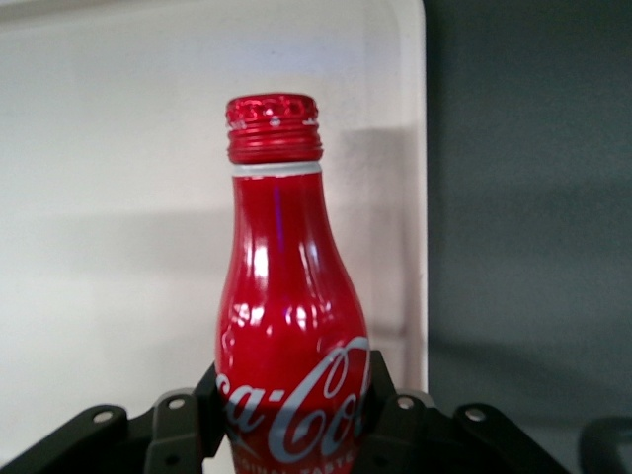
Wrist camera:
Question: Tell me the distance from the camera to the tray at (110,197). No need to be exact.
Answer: 8 in

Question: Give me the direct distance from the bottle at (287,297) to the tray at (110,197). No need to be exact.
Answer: 6 in

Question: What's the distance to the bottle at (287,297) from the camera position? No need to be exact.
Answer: 4 in

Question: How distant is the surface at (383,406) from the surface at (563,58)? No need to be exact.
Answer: 6 in

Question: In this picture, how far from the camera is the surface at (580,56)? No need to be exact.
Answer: 6 in

